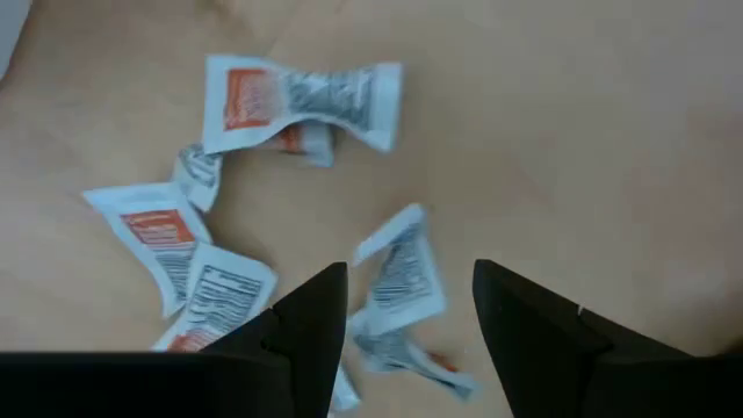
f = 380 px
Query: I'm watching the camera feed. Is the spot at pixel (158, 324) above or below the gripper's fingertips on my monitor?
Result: below
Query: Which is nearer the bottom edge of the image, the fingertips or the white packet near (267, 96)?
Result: the fingertips
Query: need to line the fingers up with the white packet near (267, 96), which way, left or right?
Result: left
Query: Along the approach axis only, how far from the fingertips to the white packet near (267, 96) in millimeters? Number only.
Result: 25
